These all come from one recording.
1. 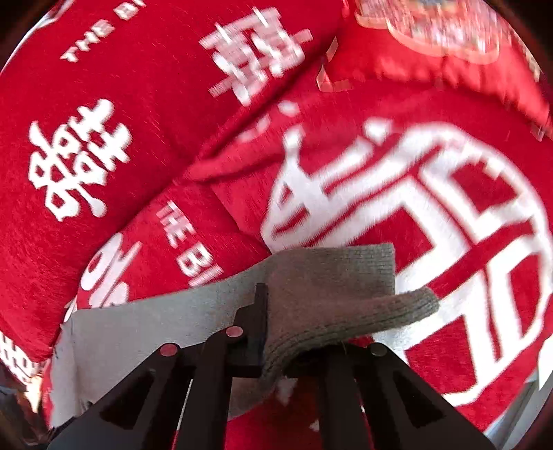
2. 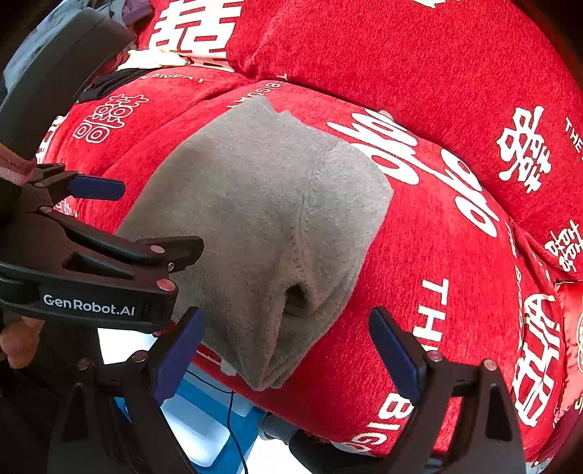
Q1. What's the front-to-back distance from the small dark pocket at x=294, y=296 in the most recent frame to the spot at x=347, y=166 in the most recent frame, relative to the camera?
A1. Looks like 6.2 centimeters.

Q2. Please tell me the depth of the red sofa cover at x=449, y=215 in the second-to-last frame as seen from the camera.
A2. The camera is 10.4 centimeters from the red sofa cover at x=449, y=215 in the second-to-last frame.

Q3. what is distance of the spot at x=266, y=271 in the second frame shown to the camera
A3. About 15.7 centimeters from the camera.

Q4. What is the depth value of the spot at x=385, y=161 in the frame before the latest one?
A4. Maybe 14.4 centimeters.

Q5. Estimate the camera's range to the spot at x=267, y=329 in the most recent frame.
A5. That's 13.2 centimeters.

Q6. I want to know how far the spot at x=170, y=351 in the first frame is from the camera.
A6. Around 6.8 centimeters.

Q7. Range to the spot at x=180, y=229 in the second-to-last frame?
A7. Its depth is about 24.2 centimeters.

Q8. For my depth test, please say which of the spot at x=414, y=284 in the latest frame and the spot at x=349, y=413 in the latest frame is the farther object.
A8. The spot at x=414, y=284 in the latest frame, by depth.

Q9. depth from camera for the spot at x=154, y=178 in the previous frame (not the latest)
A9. Maybe 29.0 centimeters.

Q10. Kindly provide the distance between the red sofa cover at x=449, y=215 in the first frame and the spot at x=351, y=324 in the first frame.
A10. It's about 10.5 centimeters.

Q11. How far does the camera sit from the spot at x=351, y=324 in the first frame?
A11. 7.2 centimeters, roughly.

